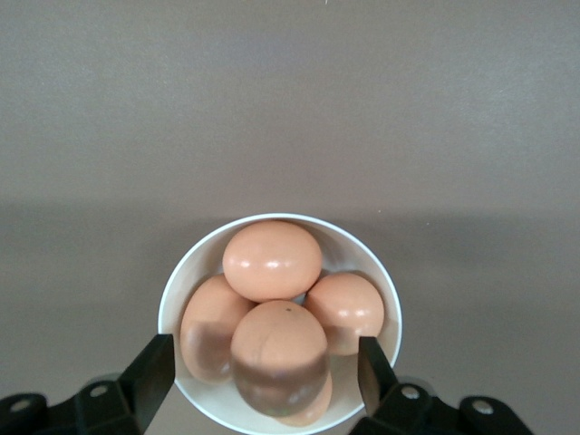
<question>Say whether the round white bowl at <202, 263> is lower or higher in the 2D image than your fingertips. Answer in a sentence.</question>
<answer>The round white bowl at <202, 263> is higher in the 2D image.</answer>
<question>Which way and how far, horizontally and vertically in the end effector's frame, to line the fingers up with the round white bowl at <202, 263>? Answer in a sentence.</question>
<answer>The alignment correction needed for the round white bowl at <202, 263> in the gripper's own frame is 3.5 centimeters left and 3.4 centimeters up.</answer>
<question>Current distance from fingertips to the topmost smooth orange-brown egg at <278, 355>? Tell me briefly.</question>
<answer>2.1 centimeters.</answer>
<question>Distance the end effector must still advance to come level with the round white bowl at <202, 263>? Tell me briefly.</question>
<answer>Still 2.2 centimeters.</answer>
